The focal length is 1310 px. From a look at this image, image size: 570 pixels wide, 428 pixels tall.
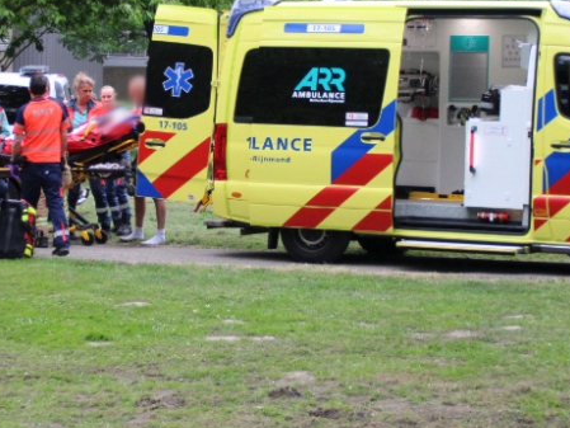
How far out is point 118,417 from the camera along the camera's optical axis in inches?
273

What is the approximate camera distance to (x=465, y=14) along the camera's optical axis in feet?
42.4

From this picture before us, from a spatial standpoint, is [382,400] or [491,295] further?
[491,295]

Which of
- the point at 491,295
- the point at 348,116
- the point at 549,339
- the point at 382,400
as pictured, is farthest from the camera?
the point at 348,116

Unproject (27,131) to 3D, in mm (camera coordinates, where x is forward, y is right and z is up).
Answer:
(13065, -2587, 826)

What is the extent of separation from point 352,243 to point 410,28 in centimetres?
342

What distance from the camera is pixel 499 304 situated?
1067cm

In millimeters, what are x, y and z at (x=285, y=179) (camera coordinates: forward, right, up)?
(13500, -1, 352)

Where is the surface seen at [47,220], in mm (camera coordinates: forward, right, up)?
(16009, -2909, -81)

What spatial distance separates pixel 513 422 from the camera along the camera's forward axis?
22.5ft

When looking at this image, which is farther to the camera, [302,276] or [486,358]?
[302,276]

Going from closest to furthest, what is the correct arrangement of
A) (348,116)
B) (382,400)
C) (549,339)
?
(382,400) < (549,339) < (348,116)

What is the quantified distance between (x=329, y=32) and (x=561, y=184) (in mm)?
2766

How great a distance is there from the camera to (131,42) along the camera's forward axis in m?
31.2

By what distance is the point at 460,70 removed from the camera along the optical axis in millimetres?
14087

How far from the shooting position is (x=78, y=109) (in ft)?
51.1

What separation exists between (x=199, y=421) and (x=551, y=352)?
2748mm

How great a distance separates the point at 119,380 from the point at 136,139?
24.8ft

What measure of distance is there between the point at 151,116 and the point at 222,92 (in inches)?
36.0

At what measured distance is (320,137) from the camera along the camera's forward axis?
13.4m

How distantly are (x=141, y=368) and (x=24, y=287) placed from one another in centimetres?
315

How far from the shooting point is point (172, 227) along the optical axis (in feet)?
56.8

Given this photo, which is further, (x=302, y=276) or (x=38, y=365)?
(x=302, y=276)
